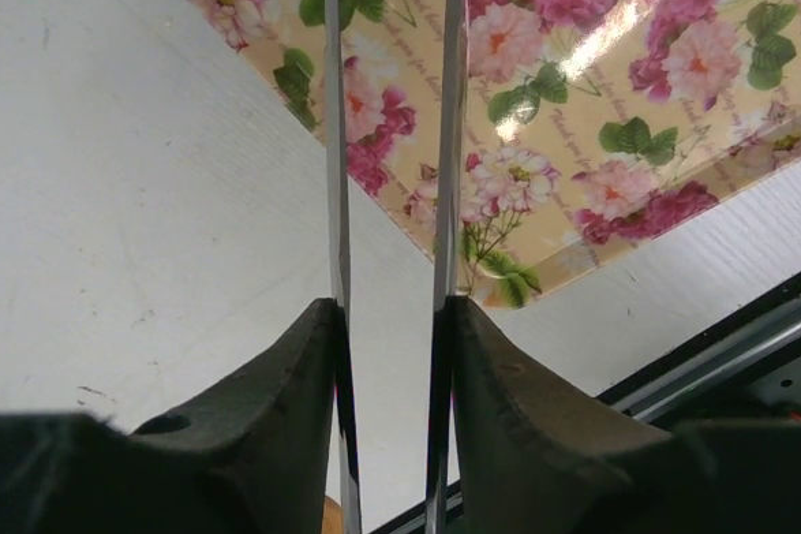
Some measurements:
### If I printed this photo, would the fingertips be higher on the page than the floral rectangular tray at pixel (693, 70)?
no

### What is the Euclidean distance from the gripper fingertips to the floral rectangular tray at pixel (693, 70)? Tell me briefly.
roughly 0.178 metres

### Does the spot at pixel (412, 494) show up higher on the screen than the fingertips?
no

